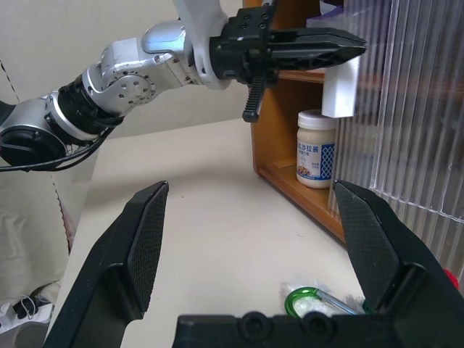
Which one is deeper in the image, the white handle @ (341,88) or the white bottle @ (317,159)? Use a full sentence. Out of the white bottle @ (317,159) and the white handle @ (341,88), the one further from the camera is the white bottle.
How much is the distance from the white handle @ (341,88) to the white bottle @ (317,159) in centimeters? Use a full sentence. In the real scene, the white handle @ (341,88) and the white bottle @ (317,159) are separated by 12.3 centimetres, point to point.
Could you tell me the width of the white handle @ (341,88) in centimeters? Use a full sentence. The true width of the white handle @ (341,88) is 2.6 centimetres.
